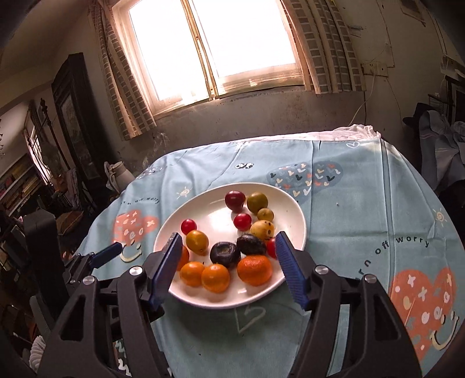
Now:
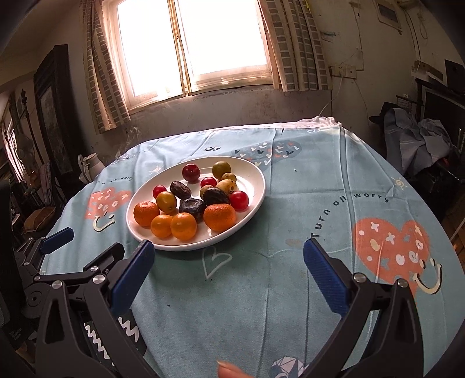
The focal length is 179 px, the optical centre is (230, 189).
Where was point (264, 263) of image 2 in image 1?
[297, 320]
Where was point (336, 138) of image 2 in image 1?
[379, 157]
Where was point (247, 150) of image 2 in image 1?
[284, 174]
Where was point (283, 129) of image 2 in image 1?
[321, 142]
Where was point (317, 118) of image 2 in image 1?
[355, 127]
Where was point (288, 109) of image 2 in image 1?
[320, 111]
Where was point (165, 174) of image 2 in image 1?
[194, 203]
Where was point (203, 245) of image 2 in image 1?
[236, 305]
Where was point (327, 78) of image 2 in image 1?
[360, 78]
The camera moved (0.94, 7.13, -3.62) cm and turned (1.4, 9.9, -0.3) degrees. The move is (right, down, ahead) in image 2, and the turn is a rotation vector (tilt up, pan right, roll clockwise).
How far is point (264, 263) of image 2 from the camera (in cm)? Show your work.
Same point in image 1: (297, 320)
Lens distortion: too large to triangulate
Depth by eye ≈ 20.3 cm
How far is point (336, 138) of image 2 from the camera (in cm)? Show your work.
Same point in image 1: (379, 157)
Lens distortion: too large to triangulate
Depth by eye ≈ 40.6 cm
